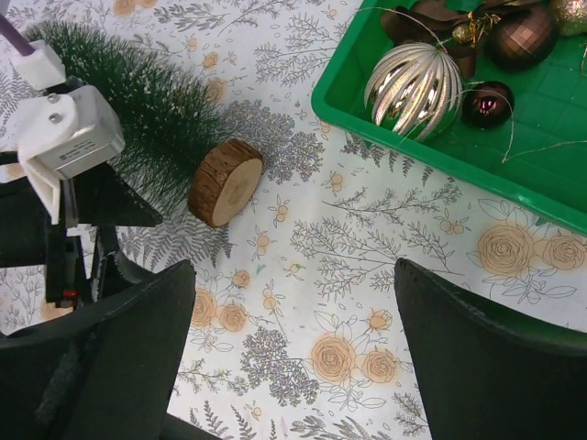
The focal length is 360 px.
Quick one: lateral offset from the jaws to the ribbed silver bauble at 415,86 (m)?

right by 0.086 m

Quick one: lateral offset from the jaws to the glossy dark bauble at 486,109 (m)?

right by 0.150 m

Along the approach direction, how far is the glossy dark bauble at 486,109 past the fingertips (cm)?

16.5 cm

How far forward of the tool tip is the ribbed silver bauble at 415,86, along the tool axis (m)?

0.157 m

